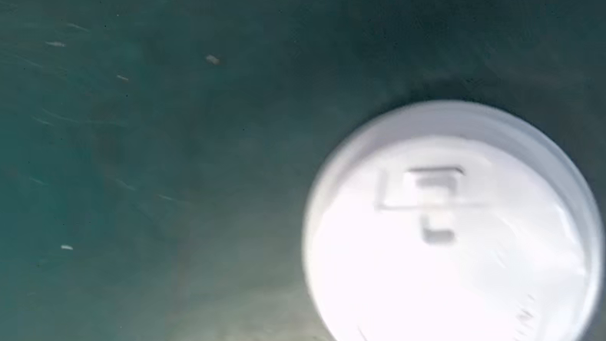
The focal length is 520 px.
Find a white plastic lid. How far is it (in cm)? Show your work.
Location: (454, 237)
Edge pixels: (303, 251), (603, 251)
Size in pixels = 603 - 303 = 300 px
Physical size ≈ 9.2 cm
Depth = focal length · physical size / size in pixels = 520 · 9.2 / 300 = 15.9 cm
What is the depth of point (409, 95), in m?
0.170
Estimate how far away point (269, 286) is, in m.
0.192
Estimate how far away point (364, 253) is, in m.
0.167
